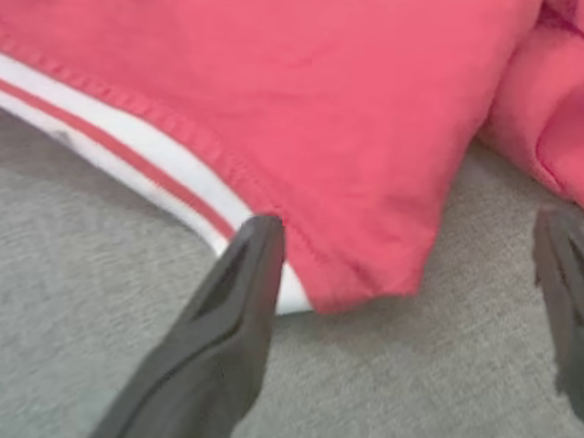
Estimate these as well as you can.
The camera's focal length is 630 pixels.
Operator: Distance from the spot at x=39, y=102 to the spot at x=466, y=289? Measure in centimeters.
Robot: 11.3
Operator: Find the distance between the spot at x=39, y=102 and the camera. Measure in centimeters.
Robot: 16.1
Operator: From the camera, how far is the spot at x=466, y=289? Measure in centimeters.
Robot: 15.0
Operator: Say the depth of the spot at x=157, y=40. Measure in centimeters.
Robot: 17.9
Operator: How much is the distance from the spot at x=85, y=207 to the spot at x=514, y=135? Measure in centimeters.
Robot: 11.1
